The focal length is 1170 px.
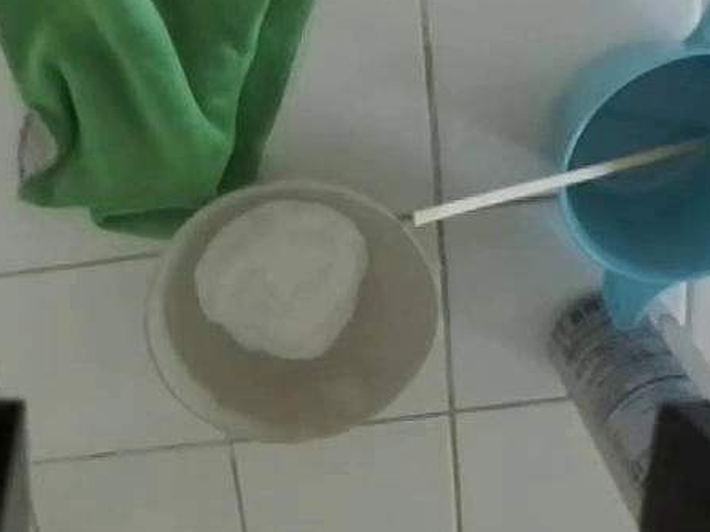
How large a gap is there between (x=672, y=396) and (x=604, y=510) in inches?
6.48

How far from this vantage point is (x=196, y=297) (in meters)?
0.533

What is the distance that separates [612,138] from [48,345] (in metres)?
0.277

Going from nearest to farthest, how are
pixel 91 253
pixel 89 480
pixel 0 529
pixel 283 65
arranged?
pixel 0 529
pixel 283 65
pixel 91 253
pixel 89 480

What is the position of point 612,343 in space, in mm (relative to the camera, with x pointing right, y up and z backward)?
(108, -34, -537)

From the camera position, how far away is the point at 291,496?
61.4 cm

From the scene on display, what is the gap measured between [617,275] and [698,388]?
57 mm

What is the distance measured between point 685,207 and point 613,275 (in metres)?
0.049

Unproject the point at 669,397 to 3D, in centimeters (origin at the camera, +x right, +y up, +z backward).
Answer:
(12.1, -5.3, -49.1)

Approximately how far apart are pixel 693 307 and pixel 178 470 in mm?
262

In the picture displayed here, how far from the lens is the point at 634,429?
0.488 m

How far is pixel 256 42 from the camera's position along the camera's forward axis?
497 millimetres

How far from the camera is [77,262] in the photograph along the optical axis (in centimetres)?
54.2

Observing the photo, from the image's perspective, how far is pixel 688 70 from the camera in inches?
20.81

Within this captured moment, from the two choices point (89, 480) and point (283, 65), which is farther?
point (89, 480)

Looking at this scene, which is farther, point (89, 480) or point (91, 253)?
point (89, 480)

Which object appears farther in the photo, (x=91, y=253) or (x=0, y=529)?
(x=91, y=253)

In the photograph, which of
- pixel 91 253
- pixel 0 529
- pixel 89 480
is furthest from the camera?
pixel 89 480

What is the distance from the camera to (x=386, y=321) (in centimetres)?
54.8

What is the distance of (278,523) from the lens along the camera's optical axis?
2.039 ft

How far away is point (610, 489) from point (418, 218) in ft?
0.848

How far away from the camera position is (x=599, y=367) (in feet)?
1.743

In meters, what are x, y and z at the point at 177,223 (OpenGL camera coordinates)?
(-0.079, 0.019, -0.512)
